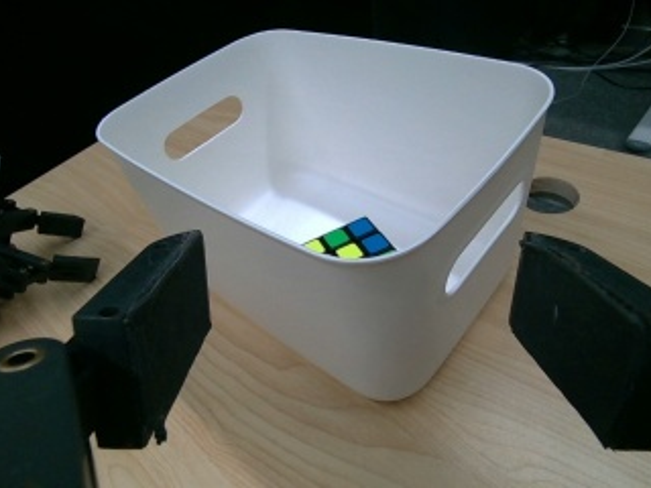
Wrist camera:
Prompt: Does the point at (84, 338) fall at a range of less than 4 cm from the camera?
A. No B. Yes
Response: A

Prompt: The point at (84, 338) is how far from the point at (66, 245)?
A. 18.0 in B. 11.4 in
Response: A

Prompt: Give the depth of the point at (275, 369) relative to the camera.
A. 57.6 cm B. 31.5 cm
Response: B

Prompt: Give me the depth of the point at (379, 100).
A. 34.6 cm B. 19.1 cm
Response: A

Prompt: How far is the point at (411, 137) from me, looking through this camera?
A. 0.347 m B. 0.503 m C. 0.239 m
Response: A

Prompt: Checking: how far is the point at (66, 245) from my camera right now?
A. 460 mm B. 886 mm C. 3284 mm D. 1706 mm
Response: A

